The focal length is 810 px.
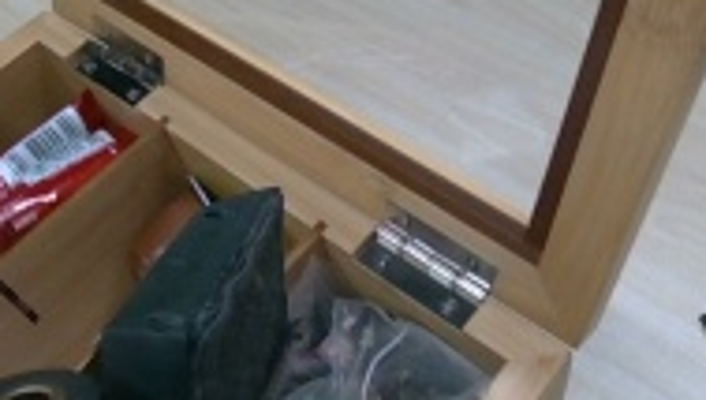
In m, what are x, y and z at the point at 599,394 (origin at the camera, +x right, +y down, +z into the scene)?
(0.085, 0.067, 0.274)

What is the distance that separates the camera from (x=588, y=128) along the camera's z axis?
17.8cm

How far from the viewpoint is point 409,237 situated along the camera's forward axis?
0.23 m

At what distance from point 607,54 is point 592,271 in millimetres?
56

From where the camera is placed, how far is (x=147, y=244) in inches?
10.66

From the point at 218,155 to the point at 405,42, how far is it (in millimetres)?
76

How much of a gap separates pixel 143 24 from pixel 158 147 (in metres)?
0.04

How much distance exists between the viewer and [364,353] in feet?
0.74

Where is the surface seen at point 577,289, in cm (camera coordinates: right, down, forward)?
(5.7, 2.3, 20.1)

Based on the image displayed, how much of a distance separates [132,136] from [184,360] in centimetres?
23.3

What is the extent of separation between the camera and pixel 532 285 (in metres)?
0.21

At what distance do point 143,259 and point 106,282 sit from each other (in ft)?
0.08

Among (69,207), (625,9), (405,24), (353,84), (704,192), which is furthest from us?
(704,192)

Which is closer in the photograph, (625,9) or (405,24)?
(625,9)

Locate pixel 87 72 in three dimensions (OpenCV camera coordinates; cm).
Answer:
(-9.2, -4.5, 29.5)

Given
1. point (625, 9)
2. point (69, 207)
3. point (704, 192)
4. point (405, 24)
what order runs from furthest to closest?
point (704, 192), point (69, 207), point (405, 24), point (625, 9)

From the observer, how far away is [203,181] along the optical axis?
0.897ft

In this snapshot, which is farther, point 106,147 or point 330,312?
point 106,147

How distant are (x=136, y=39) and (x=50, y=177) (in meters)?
0.05

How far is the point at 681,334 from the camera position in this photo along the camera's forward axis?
28.1cm

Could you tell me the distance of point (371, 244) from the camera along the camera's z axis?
0.23 m

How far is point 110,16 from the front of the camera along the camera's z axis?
0.29m

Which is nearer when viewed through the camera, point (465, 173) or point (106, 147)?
point (465, 173)
